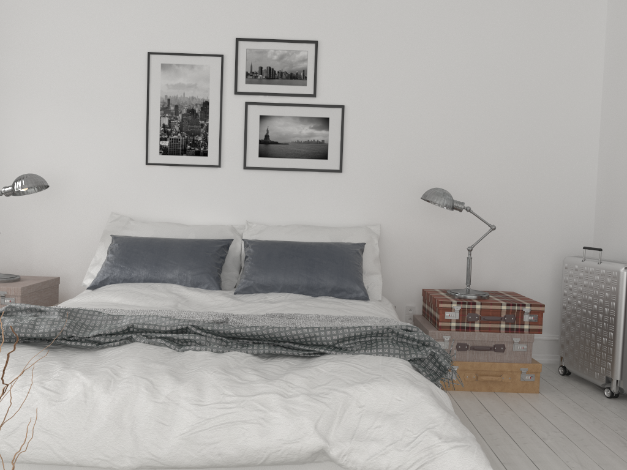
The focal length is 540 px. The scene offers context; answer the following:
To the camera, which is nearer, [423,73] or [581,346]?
[581,346]

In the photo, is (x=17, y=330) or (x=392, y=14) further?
(x=392, y=14)

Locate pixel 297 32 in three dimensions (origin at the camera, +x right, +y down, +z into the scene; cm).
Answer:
(-11, -146, 392)

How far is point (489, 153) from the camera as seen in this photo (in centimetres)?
397

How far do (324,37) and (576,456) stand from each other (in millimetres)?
3054

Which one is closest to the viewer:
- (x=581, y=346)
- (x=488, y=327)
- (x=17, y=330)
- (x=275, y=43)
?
(x=17, y=330)

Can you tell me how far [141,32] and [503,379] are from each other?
3408 millimetres

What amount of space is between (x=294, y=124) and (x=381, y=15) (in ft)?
3.28

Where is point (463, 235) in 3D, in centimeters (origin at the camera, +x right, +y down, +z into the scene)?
(111, 1, 400)

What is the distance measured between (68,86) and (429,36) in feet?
8.66

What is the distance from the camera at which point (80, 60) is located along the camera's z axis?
3.93m

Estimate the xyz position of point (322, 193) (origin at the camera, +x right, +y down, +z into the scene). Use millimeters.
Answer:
(70, -303, 3980)

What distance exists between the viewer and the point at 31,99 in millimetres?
3936

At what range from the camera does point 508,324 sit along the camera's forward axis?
3.32 meters

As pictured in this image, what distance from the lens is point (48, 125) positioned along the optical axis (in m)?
3.95

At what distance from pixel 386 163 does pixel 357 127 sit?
0.33 metres

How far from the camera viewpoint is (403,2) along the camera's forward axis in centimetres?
392

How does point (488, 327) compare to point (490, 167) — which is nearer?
point (488, 327)

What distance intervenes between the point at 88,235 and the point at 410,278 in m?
2.39

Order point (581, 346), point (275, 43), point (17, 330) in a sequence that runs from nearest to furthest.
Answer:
point (17, 330), point (581, 346), point (275, 43)

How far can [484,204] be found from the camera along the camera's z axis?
13.1 feet

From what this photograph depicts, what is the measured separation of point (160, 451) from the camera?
1.65 metres

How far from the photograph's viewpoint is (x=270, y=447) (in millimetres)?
1637
